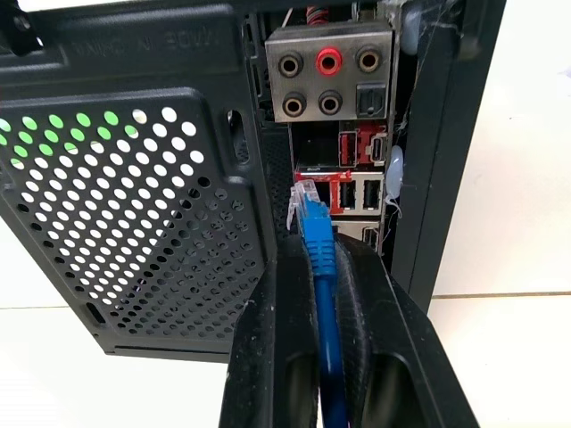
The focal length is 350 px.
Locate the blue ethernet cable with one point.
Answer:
(319, 268)

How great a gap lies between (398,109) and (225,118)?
0.194 feet

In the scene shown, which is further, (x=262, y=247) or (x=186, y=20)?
(x=262, y=247)

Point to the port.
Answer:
(322, 191)

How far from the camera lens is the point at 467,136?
11.6cm

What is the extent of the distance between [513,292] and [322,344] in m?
0.23

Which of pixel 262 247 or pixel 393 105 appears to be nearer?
pixel 393 105

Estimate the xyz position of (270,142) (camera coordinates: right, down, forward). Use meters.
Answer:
(-0.004, -0.027, 0.131)

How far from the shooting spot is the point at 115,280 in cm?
18.0

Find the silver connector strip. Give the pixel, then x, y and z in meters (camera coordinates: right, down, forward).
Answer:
(330,80), at (0.016, -0.042, 0.111)

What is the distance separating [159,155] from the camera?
0.13 metres

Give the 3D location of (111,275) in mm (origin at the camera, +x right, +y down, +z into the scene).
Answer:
(-87, 31, 178)

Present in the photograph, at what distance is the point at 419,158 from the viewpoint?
123 mm

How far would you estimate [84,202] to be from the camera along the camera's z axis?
14.9 cm

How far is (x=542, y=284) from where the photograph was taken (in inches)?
9.28

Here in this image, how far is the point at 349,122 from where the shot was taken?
12.2cm

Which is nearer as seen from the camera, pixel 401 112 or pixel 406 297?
pixel 406 297

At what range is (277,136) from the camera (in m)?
0.13

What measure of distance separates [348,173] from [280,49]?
1.98 inches

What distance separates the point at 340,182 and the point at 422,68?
0.158 feet
